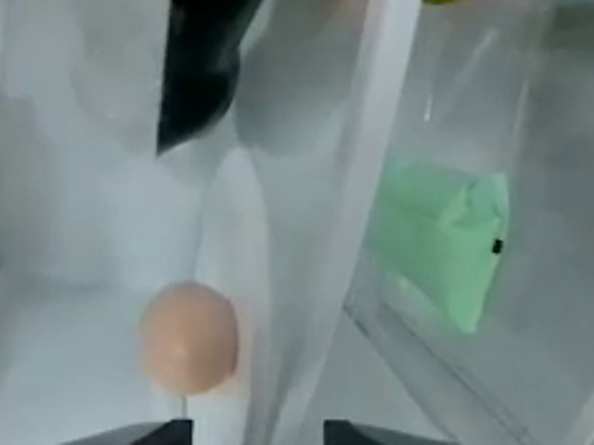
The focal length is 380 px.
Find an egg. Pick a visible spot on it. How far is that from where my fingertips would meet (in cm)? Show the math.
Where the fingertips would meet: pixel (226, 428), depth ≈ 10.7 cm
Egg: pixel (190, 329), depth ≈ 13.3 cm
Ahead = object depth - fingertip depth = 13.3 - 10.7 = 2.6 cm
Right of the fingertips ≈ -1.4 cm
Down from the fingertips ≈ -2.4 cm
Straight-line distance = √(ahead² + right² + down²) = √(2.6² + (-1.4)² + (-2.4)²) = 3.8 cm
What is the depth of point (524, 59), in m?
0.332
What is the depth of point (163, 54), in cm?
16.5
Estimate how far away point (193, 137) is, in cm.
24.3
